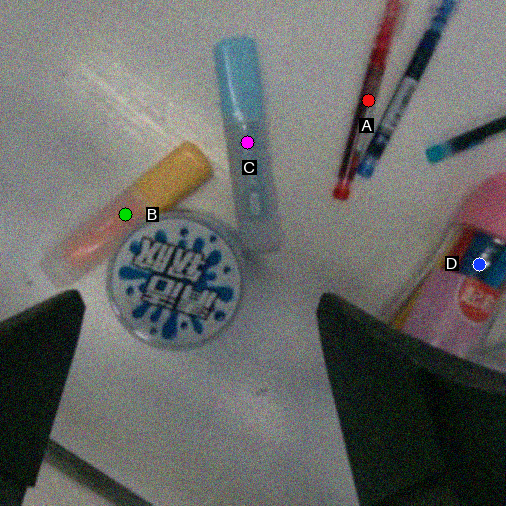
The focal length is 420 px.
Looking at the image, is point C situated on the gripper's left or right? right
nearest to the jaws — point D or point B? point B
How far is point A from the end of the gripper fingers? 16.1 centimeters
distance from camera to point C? 22.9 centimeters
